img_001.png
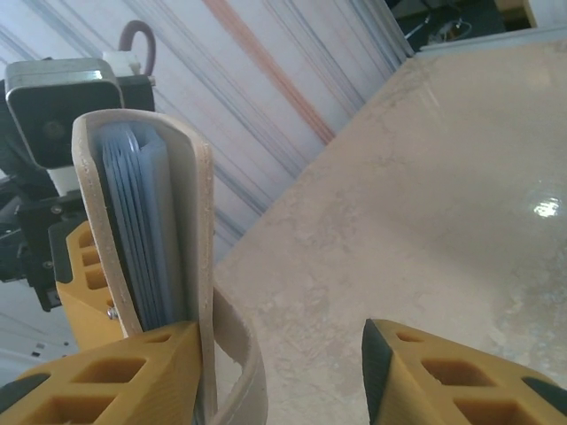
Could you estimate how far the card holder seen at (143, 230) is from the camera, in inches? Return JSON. {"estimate_in": 3.2}
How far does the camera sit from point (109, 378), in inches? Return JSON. {"estimate_in": 2.9}
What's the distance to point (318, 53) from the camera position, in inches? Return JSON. {"estimate_in": 28.8}
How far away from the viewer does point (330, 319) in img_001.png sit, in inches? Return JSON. {"estimate_in": 16.8}
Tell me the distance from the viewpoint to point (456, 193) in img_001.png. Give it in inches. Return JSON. {"estimate_in": 16.6}
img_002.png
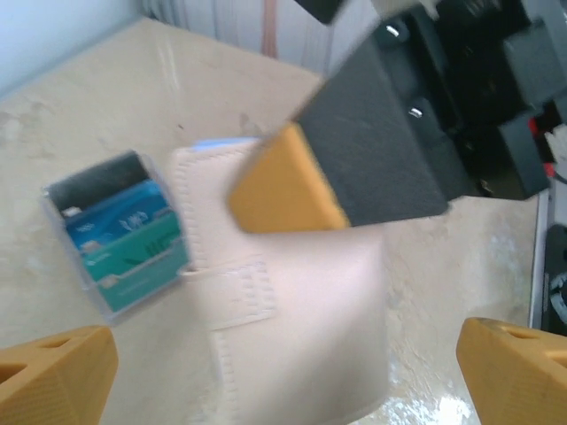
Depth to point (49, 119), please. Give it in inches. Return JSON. {"estimate_in": 18.3}
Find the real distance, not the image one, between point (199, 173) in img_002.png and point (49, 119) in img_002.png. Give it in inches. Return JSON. {"estimate_in": 18.1}
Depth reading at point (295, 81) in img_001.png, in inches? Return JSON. {"estimate_in": 28.9}
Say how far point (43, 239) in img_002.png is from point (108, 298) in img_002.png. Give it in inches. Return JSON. {"estimate_in": 4.8}
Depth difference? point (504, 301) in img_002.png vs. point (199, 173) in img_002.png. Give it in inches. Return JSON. {"estimate_in": 8.5}
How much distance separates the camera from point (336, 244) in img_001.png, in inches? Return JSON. {"estimate_in": 20.2}
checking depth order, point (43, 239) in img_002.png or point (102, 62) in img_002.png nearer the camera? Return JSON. {"estimate": "point (43, 239) in img_002.png"}
